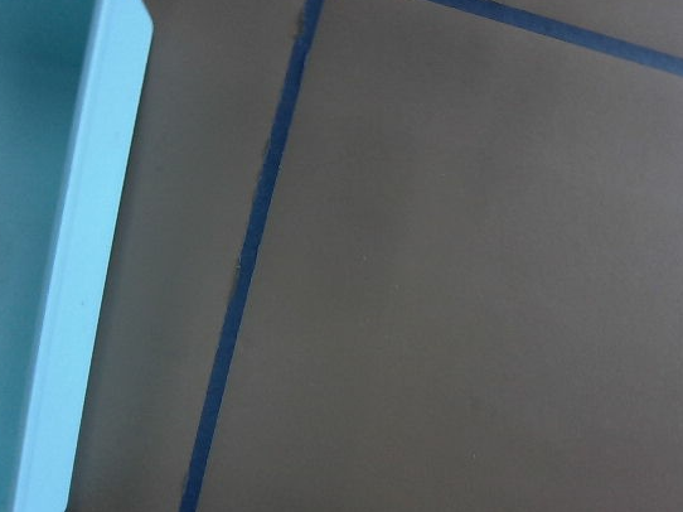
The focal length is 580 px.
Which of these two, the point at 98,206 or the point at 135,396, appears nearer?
the point at 98,206

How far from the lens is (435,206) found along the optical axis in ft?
1.161

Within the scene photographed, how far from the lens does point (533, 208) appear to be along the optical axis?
35.8 centimetres

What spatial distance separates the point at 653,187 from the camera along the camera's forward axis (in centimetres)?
36.2

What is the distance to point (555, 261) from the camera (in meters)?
0.363

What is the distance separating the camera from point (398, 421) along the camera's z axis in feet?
1.207

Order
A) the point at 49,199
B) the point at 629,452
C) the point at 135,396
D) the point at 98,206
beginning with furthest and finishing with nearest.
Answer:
the point at 629,452 → the point at 135,396 → the point at 49,199 → the point at 98,206

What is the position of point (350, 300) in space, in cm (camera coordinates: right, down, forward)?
(0.6, 2.7, 35.7)

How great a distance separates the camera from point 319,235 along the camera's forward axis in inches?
13.81

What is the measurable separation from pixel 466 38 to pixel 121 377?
28.9cm

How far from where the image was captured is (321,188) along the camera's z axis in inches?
13.69

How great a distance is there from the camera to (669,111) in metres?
0.357

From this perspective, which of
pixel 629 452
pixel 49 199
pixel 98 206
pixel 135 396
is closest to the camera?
pixel 98 206

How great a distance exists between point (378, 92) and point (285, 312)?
143 millimetres

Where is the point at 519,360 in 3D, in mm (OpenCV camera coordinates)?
(113, 66, 369)

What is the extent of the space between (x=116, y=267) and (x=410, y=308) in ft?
0.582

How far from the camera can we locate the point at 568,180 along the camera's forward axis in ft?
1.174

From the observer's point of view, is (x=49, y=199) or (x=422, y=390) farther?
(x=422, y=390)

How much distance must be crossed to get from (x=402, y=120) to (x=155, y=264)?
170 millimetres

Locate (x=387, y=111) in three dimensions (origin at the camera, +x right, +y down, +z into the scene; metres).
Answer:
(0.027, -0.086, 0.345)

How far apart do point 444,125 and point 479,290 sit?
10.4 cm

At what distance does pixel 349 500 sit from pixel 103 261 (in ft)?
0.687

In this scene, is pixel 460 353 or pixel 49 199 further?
pixel 460 353
